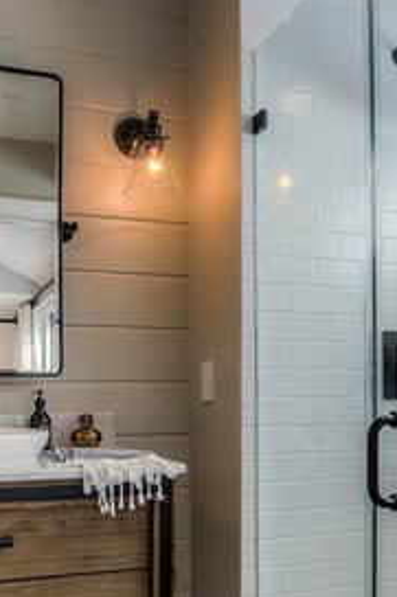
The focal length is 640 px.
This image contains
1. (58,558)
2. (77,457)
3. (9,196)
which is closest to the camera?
(58,558)

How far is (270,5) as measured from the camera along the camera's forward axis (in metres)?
2.05

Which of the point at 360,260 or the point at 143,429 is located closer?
the point at 360,260

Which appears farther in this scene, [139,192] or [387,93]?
[139,192]

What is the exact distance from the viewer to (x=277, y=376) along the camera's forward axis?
182 cm

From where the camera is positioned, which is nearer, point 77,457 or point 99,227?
point 77,457

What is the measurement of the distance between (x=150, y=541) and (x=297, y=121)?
120 centimetres

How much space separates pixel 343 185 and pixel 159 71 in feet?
2.88

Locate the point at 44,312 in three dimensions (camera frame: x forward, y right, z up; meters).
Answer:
(2.00, -0.48, -0.05)

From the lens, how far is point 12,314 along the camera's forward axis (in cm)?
196

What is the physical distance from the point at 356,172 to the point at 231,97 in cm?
53

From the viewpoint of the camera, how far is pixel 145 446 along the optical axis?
6.80 feet

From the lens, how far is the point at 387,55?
1.63 m

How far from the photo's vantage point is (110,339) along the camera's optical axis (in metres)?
2.09

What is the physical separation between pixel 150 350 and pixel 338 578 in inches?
37.1

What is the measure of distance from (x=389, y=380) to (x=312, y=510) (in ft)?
1.48

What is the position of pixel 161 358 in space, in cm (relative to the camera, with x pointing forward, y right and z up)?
(214, -13, -21)

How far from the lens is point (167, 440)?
6.90 ft

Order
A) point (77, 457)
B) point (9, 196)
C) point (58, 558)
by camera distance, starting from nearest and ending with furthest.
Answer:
point (58, 558), point (77, 457), point (9, 196)

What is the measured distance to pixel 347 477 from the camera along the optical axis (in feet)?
5.27

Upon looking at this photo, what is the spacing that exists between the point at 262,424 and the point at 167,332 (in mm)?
520

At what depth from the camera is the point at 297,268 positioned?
1.85m

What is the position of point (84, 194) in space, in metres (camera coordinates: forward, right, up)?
(2.14, -0.37, 0.32)
